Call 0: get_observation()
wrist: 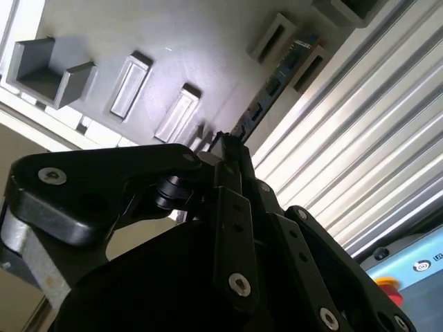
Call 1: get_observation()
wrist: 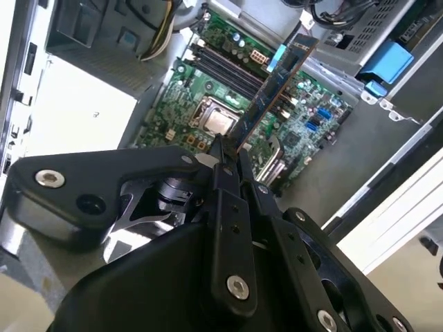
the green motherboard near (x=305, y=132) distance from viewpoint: 411 mm
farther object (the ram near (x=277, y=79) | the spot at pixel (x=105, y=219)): the ram near (x=277, y=79)
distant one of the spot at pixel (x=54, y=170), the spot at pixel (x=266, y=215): the spot at pixel (x=266, y=215)
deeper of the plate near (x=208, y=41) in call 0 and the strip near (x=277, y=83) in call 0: the plate
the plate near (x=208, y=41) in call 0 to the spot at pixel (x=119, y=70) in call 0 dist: 78 mm
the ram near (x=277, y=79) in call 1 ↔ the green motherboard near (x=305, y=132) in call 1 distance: 280 mm
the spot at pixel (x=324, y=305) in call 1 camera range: 68 mm
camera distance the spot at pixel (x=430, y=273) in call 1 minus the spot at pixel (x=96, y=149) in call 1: 1533 mm
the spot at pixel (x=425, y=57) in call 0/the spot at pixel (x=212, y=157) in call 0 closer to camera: the spot at pixel (x=212, y=157) in call 0
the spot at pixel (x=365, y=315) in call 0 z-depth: 78 mm
